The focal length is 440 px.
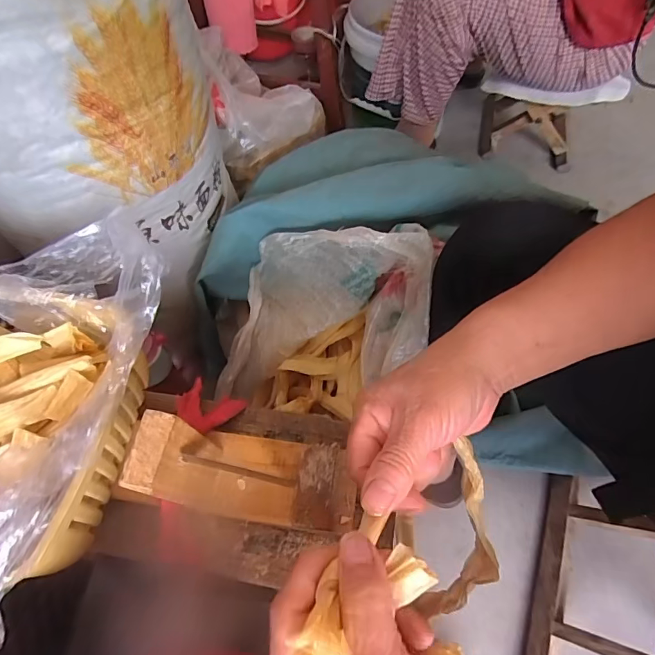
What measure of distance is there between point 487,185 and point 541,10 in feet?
1.267

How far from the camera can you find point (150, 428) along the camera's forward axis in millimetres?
251

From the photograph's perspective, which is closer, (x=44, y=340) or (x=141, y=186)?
(x=44, y=340)

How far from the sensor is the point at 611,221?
12.66 inches

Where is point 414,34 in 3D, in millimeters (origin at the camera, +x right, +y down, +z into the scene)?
(139, -470, 697)

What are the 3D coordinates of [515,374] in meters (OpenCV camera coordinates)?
(0.119, 0.030, 0.281)

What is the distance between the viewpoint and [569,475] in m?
0.655

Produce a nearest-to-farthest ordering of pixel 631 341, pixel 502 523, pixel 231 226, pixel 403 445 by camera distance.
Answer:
pixel 403 445, pixel 631 341, pixel 231 226, pixel 502 523

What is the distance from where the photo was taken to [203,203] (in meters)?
0.573

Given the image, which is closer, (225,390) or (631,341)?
(631,341)

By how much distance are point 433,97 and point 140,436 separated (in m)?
0.789

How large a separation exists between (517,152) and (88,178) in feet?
3.183

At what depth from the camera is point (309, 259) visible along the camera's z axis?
1.708 ft

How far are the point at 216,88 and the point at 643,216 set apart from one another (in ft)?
2.109

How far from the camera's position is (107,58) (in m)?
0.390

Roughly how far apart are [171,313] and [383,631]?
546mm

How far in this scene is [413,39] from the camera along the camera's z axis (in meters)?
0.706

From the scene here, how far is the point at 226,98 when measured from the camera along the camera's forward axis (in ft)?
2.318

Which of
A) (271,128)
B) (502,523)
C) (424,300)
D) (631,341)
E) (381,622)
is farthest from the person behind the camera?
(271,128)

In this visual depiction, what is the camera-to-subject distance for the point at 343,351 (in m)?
0.549

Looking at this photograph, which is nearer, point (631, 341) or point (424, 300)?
point (631, 341)

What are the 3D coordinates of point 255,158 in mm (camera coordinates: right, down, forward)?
(-126, -299, 773)

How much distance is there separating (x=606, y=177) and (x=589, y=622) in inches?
35.22
